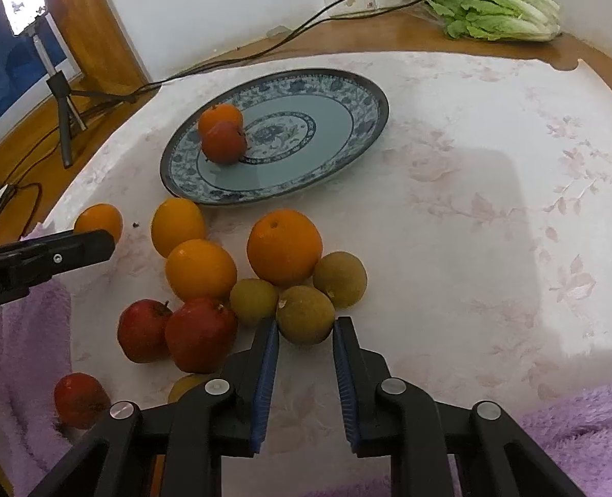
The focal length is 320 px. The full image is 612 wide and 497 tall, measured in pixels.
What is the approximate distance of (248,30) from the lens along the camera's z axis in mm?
433

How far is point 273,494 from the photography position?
0.099 m

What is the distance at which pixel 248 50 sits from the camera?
42.4cm

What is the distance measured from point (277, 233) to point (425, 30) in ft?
1.329

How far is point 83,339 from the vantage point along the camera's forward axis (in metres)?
0.163

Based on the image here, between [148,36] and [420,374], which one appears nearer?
[420,374]

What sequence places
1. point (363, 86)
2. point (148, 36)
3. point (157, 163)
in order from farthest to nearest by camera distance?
1. point (148, 36)
2. point (157, 163)
3. point (363, 86)

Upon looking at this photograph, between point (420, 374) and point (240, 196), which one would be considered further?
point (240, 196)

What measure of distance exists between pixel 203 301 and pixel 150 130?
0.274 meters

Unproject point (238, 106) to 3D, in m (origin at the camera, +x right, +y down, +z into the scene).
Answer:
(-0.063, -0.132, 0.268)

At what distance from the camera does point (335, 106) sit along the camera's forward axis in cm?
23.4

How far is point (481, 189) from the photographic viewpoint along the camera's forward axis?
0.161m

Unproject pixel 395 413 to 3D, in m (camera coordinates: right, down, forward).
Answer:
(0.022, 0.041, 0.069)

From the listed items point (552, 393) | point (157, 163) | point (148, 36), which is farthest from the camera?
point (148, 36)

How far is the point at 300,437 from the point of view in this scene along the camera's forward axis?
112 millimetres

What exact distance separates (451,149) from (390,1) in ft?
1.467

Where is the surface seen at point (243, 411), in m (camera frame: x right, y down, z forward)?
(-0.016, 0.040, 0.070)

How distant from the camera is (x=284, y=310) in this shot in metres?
0.119

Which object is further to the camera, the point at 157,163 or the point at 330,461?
the point at 157,163

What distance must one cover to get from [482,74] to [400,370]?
0.925 ft

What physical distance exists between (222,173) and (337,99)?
112 millimetres

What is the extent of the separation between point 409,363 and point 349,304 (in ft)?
0.120

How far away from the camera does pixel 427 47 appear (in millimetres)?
305
